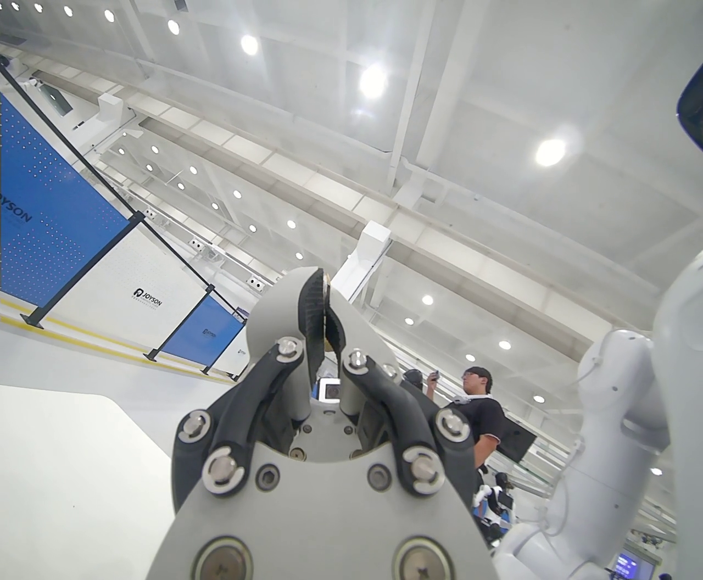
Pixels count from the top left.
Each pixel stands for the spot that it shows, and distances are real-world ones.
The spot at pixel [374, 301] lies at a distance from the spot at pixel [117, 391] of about 8.5 metres.
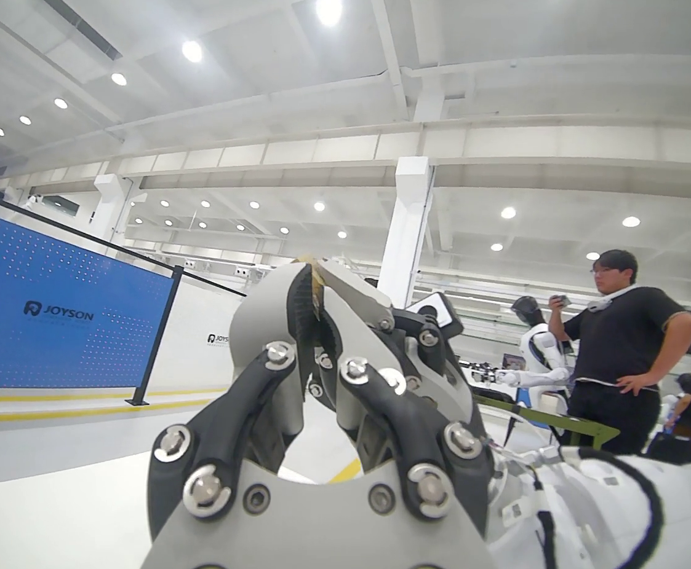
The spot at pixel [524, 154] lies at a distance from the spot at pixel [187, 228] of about 10.8 metres.
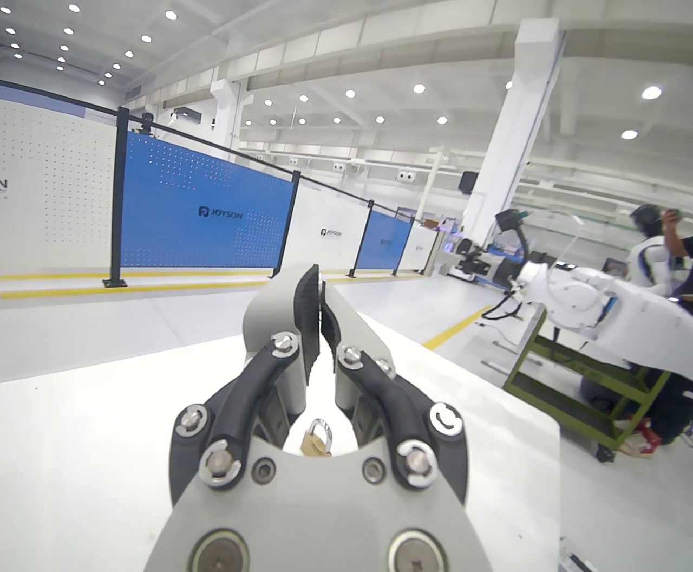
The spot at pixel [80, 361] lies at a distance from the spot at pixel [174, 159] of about 1.4 metres.
